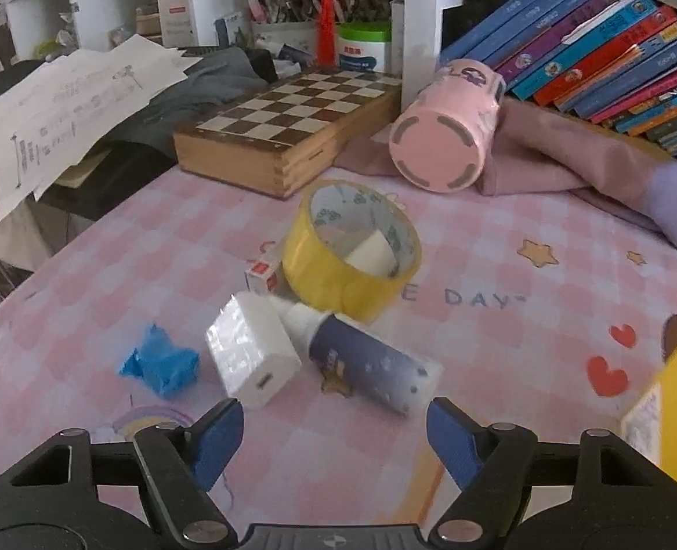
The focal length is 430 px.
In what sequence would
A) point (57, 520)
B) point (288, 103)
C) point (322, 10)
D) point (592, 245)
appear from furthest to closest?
point (322, 10), point (288, 103), point (592, 245), point (57, 520)

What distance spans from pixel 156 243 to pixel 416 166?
24.1 centimetres

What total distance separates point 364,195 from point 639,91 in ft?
1.367

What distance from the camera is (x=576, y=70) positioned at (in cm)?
44.3

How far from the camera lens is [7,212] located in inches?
16.37

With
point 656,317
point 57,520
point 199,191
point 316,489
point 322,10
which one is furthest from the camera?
point 322,10

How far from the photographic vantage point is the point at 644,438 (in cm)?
17.5

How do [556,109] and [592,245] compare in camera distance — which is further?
[556,109]

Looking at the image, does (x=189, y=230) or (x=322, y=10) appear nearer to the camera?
(x=189, y=230)

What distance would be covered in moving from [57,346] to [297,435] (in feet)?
0.636

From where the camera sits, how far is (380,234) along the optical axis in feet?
0.944

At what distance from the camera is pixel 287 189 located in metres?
0.387

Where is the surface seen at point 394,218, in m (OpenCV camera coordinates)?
(0.039, -0.039, 0.296)

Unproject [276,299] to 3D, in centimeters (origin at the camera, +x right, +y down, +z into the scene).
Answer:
(-3.8, 1.5, 26.7)

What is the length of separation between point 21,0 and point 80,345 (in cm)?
126.1

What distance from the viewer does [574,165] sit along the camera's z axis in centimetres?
38.4

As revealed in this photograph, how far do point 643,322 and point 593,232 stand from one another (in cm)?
11.4

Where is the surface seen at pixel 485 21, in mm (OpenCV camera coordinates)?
(191, -331, 470)

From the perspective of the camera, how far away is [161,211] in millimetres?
389

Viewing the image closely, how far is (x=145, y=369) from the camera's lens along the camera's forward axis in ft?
0.762

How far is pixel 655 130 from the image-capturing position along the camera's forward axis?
43.5cm

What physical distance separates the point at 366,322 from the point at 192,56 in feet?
1.620

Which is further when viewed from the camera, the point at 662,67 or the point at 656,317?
the point at 662,67
